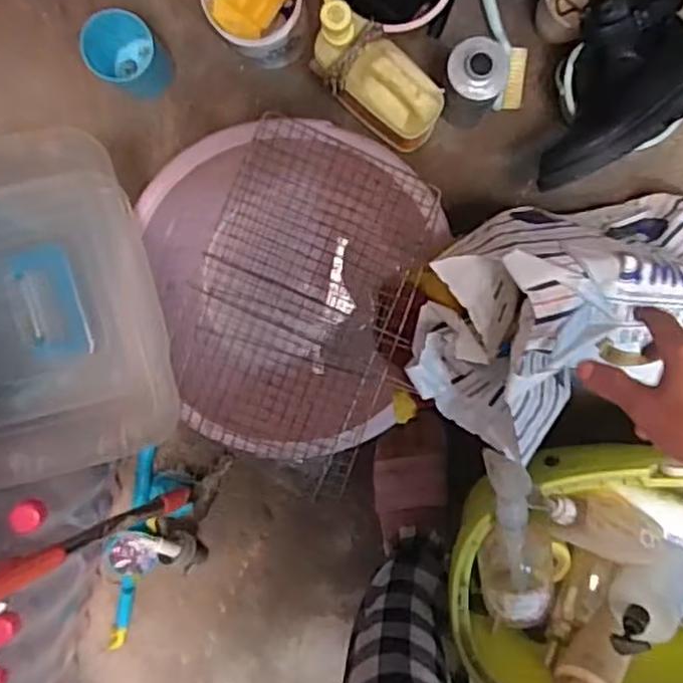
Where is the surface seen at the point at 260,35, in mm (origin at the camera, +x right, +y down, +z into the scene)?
(-91, -350, 812)

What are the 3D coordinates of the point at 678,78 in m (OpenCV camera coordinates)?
(0.370, -0.289, 0.730)

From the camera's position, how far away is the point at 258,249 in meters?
0.788

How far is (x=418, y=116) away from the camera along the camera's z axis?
0.707 metres

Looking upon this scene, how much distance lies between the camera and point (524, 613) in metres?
0.754

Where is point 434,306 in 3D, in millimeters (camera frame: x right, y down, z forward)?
(103, -39, 771)

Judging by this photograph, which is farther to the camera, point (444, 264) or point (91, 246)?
point (91, 246)

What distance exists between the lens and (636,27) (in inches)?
28.69

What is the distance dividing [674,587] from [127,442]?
0.608 m

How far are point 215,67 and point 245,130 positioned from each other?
0.588 ft

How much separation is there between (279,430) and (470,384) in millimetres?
215

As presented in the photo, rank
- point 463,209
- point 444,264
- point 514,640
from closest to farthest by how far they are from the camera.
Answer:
point 444,264 → point 514,640 → point 463,209

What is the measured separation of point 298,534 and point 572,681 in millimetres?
389

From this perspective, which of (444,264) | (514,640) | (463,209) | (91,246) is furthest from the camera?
(463,209)

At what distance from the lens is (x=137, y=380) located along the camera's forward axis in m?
0.766

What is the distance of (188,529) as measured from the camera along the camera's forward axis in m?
0.972

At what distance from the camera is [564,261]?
594mm

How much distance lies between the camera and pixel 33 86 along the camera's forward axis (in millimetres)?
923

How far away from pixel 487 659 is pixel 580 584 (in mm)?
139

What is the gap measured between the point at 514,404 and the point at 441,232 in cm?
24.4

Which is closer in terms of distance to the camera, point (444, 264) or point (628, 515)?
point (444, 264)

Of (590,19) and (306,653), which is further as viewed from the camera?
(306,653)

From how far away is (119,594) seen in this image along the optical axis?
1.003 meters
